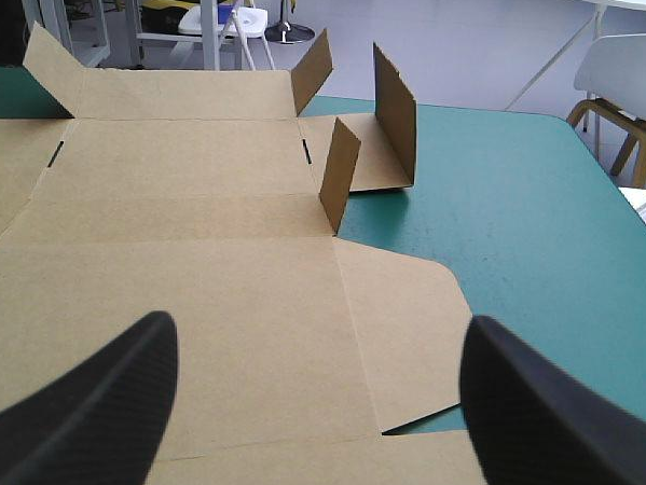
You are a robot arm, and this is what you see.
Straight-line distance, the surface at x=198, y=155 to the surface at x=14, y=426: 21 inches.
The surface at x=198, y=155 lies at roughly 23 inches from the camera.
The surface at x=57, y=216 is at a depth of 19 inches.
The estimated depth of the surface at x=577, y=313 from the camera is 17 inches.
